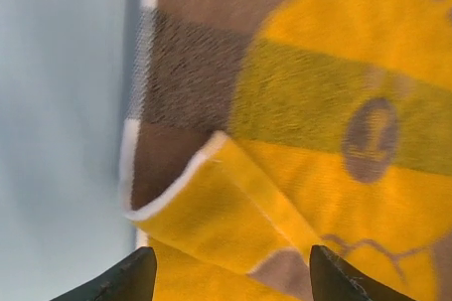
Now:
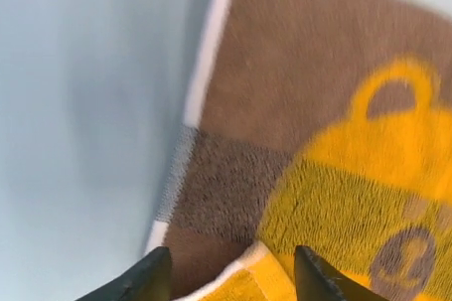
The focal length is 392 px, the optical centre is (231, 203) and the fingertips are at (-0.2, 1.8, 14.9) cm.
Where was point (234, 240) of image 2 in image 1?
[209, 131]
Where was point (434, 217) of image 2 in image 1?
[391, 87]
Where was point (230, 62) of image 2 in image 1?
out of view
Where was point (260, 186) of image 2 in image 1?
[226, 70]
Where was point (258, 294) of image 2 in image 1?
[229, 183]
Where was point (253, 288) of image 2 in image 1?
[223, 178]
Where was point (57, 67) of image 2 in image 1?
out of view
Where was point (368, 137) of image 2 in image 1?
[319, 12]
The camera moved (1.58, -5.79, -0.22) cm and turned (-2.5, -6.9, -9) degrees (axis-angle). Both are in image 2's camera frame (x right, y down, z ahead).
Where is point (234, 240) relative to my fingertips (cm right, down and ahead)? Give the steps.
Match in image 1: (209, 131)
Lens distortion: small
Corrected for the turn = (209, 131) rotated by (2.5, 6.9, 9) degrees = (269, 114)
Disparity in y = 114 − 240 = -126 px
Pixels from centre = 114 − 203 = -89 px
Depth = (focal length × move down − pixels from centre × move ahead) ÷ disparity = (392 × (-5.79) − (-89) × (-0.22)) ÷ (-126) = (-2269.68 − 19.58) ÷ (-126) = -2289.26 ÷ (-126) = 18.2 cm
Right of the camera = (x − centre x) × depth ÷ focal length = (234 − 231) × 18.2 ÷ 392 = 0.1 cm
Down from the camera = (y − centre y) × depth ÷ focal length = (240 − 203) × 18.2 ÷ 392 = 1.7 cm
Offset = (right, down, depth) − fingertips = (0.1, 1.7, 18.2) − (-0.2, 1.8, 14.9) = (0.3, -0.1, 3.3) cm
Between the fingers? no
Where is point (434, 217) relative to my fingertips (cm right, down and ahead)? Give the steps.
Match in image 1: (391, 87)
Lens distortion: small
Corrected for the turn = (391, 87) rotated by (2.5, 6.9, 9) degrees = (471, 93)
Disparity in y = 93 − 217 = -124 px
Pixels from centre = 93 − 203 = -110 px
Depth = (focal length × move down − pixels from centre × move ahead) ÷ disparity = (392 × (-5.79) − (-110) × (-0.22)) ÷ (-124) = (-2269.68 − 24.2) ÷ (-124) = -2293.88 ÷ (-124) = 18.5 cm
Right of the camera = (x − centre x) × depth ÷ focal length = (434 − 231) × 18.5 ÷ 392 = 9.6 cm
Down from the camera = (y − centre y) × depth ÷ focal length = (217 − 203) × 18.5 ÷ 392 = 0.7 cm
Offset = (right, down, depth) − fingertips = (9.6, 0.7, 18.5) − (-0.2, 1.8, 14.9) = (9.8, -1.1, 3.6) cm
Between the fingers? no
